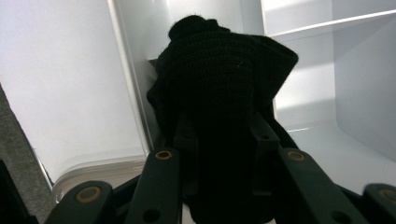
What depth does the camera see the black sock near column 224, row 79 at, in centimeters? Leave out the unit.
7.6
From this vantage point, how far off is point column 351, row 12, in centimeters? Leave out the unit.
12.5
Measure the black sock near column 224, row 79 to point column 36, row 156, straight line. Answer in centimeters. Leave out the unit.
19.3
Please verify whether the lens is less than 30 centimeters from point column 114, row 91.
yep
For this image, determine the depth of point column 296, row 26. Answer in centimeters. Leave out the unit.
14.7
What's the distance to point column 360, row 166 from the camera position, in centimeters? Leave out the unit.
11.7
